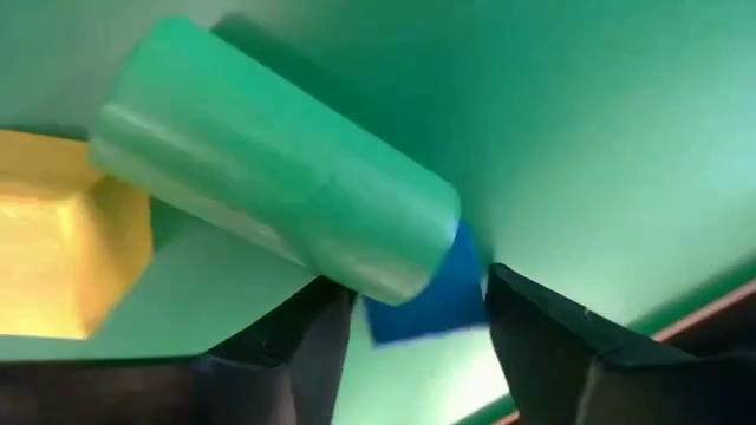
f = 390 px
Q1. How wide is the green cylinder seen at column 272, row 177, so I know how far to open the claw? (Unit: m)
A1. 0.030 m

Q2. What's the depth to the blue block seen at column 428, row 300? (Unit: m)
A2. 0.096 m

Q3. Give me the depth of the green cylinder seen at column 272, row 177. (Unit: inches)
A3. 2.5 in

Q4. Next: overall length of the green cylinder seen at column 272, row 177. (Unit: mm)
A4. 62 mm

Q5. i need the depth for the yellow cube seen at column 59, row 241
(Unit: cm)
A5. 6.4 cm

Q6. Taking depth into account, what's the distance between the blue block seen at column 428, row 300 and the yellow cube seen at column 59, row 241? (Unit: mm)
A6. 75 mm

